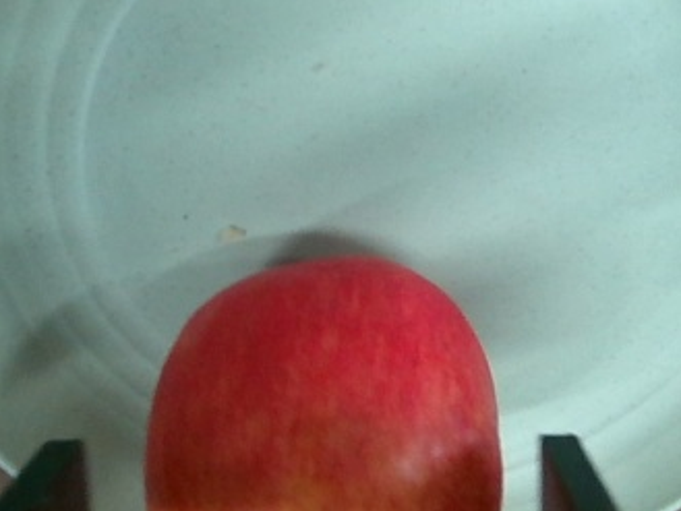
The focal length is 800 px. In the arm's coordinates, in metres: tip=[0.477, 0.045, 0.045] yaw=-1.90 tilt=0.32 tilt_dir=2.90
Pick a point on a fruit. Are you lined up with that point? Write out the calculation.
Fruit: at (323, 441)
Where the gripper would land: (314, 458)
Error right in the image ≈ 0.002 m
Error up in the image ≈ 0.018 m
Image right, in the arm's axes = (cos(yaw), sin(yaw)) = (cos(-1.90), sin(-1.90)) = (-0.323, -0.946)
Image up, in the arm's axes = (-sin(yaw), cos(yaw)) = (0.946, -0.323)
Move = error right × image right + error up × image up = 0.002 × (-0.323, -0.946) + 0.018 × (0.946, -0.323) = (0.016, -0.008) m
Goal = tip + move = (0.477, 0.045) + (0.016, -0.008) = (0.493, 0.037) m
Length of the move = √(0.016² + (-0.008)²) = 0.018 m
Lined up (within 0.02 m)? 0.018 < 0.02, so yes
